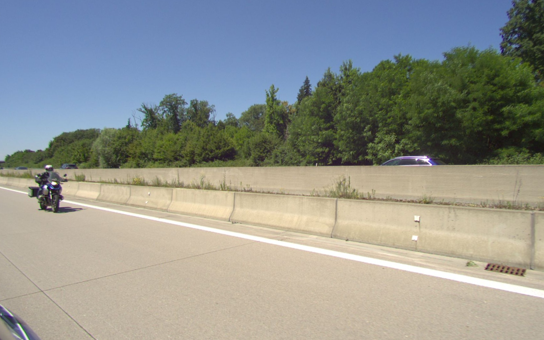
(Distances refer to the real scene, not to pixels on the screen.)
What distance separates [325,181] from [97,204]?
11.4 metres

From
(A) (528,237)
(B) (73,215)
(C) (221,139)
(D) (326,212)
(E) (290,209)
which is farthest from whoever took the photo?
(C) (221,139)

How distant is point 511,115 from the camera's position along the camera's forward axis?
25.7 m

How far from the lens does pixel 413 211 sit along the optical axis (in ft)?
20.0

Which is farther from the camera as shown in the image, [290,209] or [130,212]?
[130,212]

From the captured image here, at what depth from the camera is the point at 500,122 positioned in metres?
26.6

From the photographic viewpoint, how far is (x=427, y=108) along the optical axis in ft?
88.8

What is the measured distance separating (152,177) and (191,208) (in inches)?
312

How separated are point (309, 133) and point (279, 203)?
28.1m

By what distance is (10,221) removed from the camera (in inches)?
401

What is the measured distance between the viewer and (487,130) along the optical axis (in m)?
26.8

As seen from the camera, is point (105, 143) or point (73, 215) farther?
point (105, 143)

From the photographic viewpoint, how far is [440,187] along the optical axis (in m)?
7.85

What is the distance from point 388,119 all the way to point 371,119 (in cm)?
269

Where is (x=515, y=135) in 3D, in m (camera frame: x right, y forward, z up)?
(20.85, 27.51, 2.90)

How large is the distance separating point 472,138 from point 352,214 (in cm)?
2619

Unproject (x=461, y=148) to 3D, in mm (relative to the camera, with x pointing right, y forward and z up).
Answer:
(15900, 26962, 1786)

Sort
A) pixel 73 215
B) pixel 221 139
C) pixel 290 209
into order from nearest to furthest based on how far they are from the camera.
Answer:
pixel 290 209
pixel 73 215
pixel 221 139

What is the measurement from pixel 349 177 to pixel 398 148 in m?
22.9

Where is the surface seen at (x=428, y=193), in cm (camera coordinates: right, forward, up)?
(388, 805, -56)

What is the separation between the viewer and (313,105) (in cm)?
3541

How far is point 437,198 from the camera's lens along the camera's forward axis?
25.9ft

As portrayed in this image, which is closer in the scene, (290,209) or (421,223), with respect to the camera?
(421,223)
